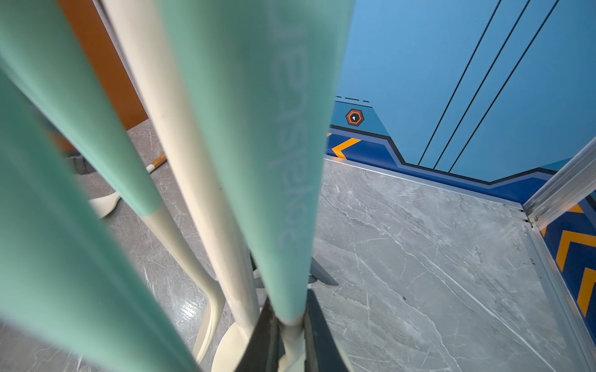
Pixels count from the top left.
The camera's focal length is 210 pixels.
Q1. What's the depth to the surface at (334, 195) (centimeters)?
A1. 51.2 cm

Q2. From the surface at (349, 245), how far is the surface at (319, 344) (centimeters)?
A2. 37.6 cm

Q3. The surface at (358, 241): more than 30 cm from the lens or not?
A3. yes

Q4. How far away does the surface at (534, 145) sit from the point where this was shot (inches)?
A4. 17.4 in

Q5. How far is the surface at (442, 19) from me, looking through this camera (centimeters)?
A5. 38.1 cm

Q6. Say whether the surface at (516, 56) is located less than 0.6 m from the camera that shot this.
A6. yes

